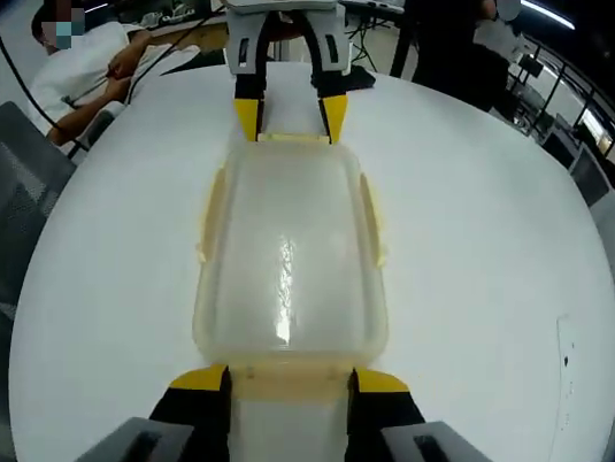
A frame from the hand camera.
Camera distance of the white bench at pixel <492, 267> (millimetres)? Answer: 169 millimetres
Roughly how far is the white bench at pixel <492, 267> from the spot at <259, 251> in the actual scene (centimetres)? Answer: 19.9 centimetres
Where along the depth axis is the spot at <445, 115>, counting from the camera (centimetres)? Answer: 31.8 centimetres
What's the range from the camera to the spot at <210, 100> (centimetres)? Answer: 26.9 centimetres
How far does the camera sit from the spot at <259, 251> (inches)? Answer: 5.9 inches
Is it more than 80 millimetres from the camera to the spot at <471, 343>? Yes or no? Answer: yes
